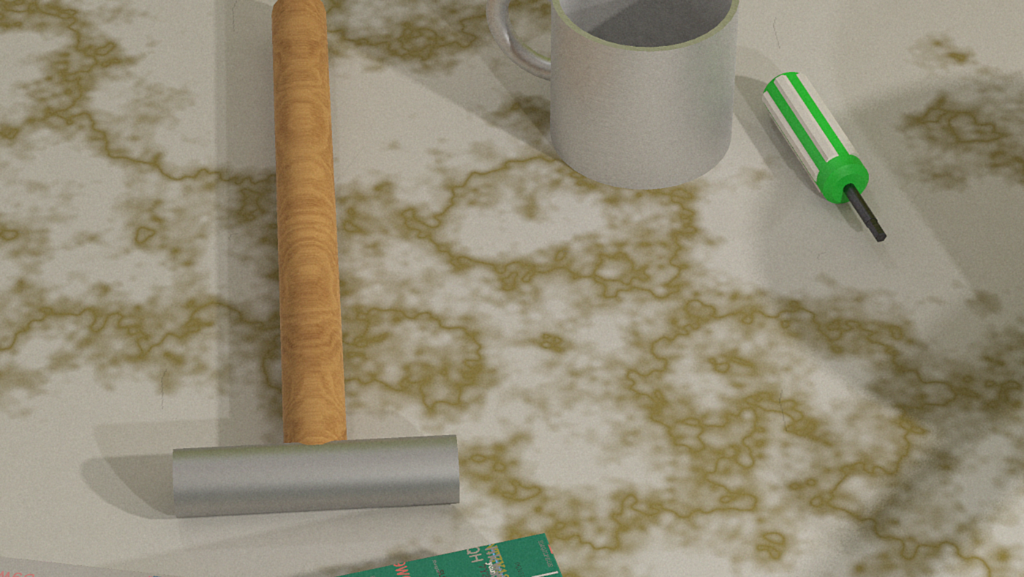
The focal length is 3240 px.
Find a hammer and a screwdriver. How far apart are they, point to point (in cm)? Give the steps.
Hammer: pixel (311, 334), depth ≈ 130.2 cm
Screwdriver: pixel (820, 143), depth ≈ 139.7 cm
Offset across the image ≈ 22.9 cm
Depth offset = 139.7 - 130.2 = 9.5 cm
Distance = sqrt(offset across the image^2 + depth offset^2) = sqrt(22.9^2 + 9.5^2) = 24.8 cm
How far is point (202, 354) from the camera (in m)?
1.331
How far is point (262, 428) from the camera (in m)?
1.298
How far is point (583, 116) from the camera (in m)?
1.395
